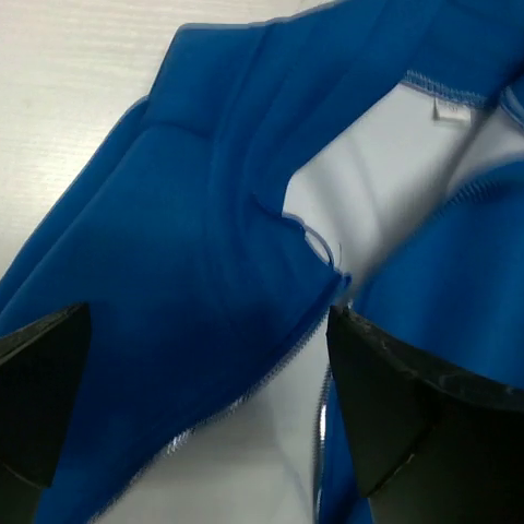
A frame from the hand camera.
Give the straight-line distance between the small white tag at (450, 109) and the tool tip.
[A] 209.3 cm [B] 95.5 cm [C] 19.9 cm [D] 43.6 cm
[C]

